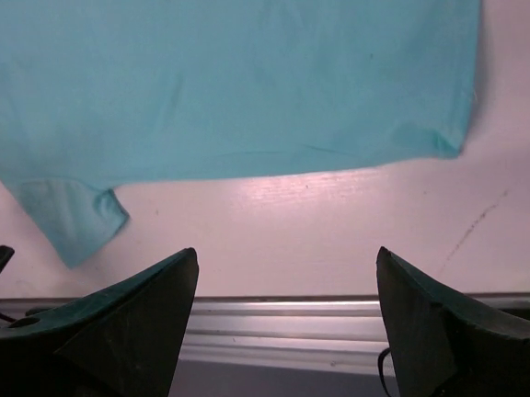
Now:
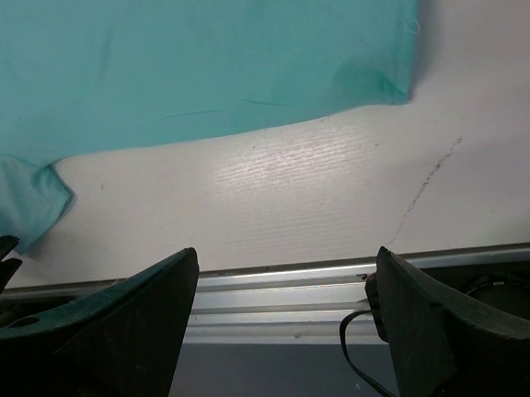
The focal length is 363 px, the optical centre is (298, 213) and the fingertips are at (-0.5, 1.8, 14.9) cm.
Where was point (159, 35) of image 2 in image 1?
[229, 82]
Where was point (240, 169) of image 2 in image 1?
[292, 205]
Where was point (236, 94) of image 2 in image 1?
[296, 139]
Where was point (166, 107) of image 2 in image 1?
[227, 145]
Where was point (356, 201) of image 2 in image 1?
[401, 242]
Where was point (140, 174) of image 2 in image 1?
[194, 203]
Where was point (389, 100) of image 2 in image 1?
[441, 155]
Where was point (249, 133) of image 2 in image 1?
[305, 174]
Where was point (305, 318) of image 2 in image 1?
[341, 347]
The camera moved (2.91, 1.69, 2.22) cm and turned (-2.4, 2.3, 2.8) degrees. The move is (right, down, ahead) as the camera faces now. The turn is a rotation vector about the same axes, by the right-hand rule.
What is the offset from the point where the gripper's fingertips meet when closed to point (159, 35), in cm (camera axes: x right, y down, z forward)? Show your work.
Match in image 1: (229, 82)
Lens distortion: small
Without the rotation = (229, 82) rotated by (2.4, -2.3, -2.8) degrees = (206, 67)
Disparity in x = 206 - 159 = 47 px
Pixels from centre = 206 - 298 = -92 px
Depth = (focal length · move right - pixels from centre · move ahead) / disparity = (363 · 2.91 - (-92) · 2.22) / 47 = (1056.33 - (-204.24)) / 47 = 1260.57 / 47 = 26.8 cm
Right of the camera ≈ -10.4 cm
Down from the camera ≈ -13.3 cm
Offset = (right, down, depth) - fingertips = (-10.4, -13.3, 26.8) - (-0.5, 1.8, 14.9) = (-9.9, -15.1, 11.9) cm
Between the fingers? no
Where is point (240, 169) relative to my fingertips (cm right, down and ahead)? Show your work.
Match in image 1: (292, 205)
Lens distortion: small
Without the rotation = (292, 205) rotated by (2.4, -2.3, -2.8) degrees = (277, 190)
Disparity in x = 277 - 240 = 37 px
Pixels from centre = 277 - 298 = -21 px
Depth = (focal length · move right - pixels from centre · move ahead) / disparity = (363 · 2.91 - (-21) · 2.22) / 37 = (1056.33 - (-46.62)) / 37 = 1102.95 / 37 = 29.8 cm
Right of the camera = (x - centre x) · depth / focal length = (240 - 298) · 29.8 / 363 = -4.8 cm
Down from the camera = (y - centre y) · depth / focal length = (169 - 213) · 29.8 / 363 = -3.6 cm
Offset = (right, down, depth) - fingertips = (-4.8, -3.6, 29.8) - (-0.5, 1.8, 14.9) = (-4.3, -5.4, 14.9) cm
Between the fingers? no
